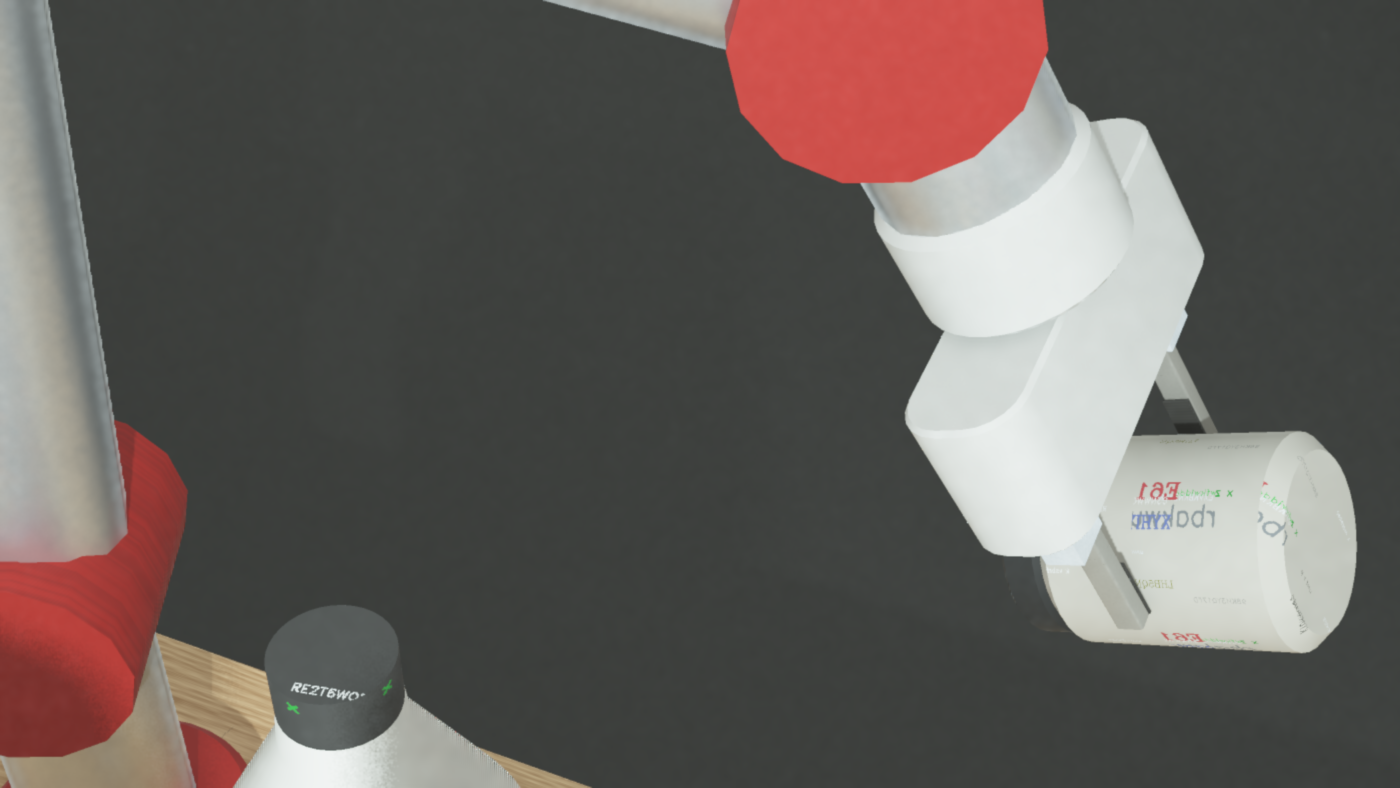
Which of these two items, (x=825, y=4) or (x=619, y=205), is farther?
(x=619, y=205)

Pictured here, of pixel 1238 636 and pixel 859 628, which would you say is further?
pixel 859 628

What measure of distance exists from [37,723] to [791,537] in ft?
3.890

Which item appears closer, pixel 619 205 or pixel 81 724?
pixel 81 724

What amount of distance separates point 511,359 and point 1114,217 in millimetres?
1463

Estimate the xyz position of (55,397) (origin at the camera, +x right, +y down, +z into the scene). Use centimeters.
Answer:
(-19.4, 0.1, 54.5)

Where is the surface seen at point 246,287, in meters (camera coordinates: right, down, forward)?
(-0.511, -0.120, 2.044)

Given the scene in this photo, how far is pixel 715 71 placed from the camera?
242.6cm

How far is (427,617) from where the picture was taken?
166.2 cm

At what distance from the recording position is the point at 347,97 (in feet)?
7.750

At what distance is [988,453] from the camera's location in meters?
0.515

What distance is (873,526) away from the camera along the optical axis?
5.781 feet

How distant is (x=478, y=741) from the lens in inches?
61.15

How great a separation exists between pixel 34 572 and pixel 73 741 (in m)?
0.071

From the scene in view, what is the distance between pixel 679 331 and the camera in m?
1.993

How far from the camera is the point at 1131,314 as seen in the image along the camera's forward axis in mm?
560

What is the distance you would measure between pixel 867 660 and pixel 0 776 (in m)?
0.974

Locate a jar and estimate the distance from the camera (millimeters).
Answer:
(1213, 546), 575 millimeters
